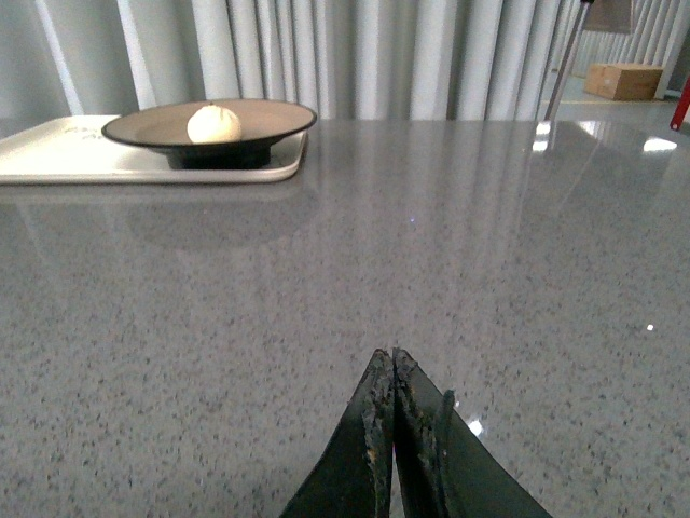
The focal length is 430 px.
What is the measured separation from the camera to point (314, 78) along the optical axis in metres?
0.666

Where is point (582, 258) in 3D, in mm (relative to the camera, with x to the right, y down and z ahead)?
(174, -4, 312)

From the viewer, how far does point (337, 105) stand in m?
0.705

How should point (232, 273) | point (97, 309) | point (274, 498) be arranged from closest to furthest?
point (274, 498) → point (97, 309) → point (232, 273)

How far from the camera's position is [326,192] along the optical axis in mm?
424

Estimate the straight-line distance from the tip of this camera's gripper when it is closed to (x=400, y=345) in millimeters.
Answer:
135

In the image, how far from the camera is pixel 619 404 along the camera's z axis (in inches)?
7.74

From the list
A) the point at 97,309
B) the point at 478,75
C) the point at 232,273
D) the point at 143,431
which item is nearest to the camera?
the point at 143,431

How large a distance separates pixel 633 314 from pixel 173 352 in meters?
0.266

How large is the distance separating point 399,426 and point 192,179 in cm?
40.6

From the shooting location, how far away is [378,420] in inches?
2.91

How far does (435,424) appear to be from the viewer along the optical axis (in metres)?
0.073

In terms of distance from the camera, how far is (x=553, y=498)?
0.522ft

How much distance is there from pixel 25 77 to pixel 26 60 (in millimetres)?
26

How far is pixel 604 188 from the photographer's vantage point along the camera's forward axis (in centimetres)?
43.2

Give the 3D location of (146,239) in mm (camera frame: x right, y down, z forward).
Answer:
(-159, -20, 341)

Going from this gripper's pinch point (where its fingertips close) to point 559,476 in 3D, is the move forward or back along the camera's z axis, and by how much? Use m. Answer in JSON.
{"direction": "forward", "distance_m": 0.066}

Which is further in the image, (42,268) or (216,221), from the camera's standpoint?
(216,221)

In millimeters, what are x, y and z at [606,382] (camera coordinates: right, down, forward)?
(128, 58, 208)

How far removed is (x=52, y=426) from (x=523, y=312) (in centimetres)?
25.0

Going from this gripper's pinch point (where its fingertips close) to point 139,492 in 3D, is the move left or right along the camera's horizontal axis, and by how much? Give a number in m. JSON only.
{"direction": "left", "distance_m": 0.086}

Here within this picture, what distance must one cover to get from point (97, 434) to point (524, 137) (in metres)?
0.604

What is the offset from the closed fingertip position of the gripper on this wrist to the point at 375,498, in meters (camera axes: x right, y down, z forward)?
(-0.004, 0.010, -0.041)

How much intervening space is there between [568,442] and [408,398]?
0.138 m

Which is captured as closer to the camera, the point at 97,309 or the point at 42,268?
the point at 97,309

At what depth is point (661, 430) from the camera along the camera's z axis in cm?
18.5

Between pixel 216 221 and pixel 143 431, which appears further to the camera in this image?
pixel 216 221
